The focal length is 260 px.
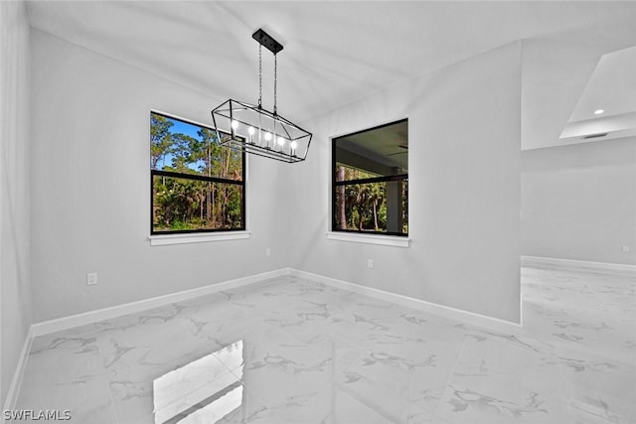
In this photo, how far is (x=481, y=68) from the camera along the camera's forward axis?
8.33ft

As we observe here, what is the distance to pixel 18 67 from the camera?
69.3 inches

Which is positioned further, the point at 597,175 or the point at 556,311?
the point at 597,175

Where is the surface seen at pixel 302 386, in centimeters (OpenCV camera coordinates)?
(-10, 109, 162)

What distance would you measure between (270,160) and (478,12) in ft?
9.86

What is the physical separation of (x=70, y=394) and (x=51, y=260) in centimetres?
134

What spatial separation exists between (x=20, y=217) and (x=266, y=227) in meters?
2.63

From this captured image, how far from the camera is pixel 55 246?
7.56ft

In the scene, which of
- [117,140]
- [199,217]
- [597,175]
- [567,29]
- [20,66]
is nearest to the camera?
[20,66]

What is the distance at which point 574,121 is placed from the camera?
4.63 m

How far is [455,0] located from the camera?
6.32 ft

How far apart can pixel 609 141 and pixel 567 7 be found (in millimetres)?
4778

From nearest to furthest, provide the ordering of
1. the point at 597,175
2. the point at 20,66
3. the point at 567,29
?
the point at 20,66, the point at 567,29, the point at 597,175

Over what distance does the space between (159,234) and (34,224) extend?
39.2 inches

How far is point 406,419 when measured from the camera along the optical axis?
4.48 feet

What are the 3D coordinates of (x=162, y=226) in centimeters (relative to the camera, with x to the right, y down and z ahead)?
(-184, 18, 308)

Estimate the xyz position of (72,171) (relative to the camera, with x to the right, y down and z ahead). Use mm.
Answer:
(-2258, -374, 2389)

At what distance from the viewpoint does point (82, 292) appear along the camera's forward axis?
2.45 meters

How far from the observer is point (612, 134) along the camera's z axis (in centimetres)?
468

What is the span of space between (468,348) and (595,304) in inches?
91.0

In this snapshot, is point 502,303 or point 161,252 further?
point 161,252

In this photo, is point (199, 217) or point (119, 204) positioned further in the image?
point (199, 217)

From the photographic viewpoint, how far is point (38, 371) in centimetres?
172
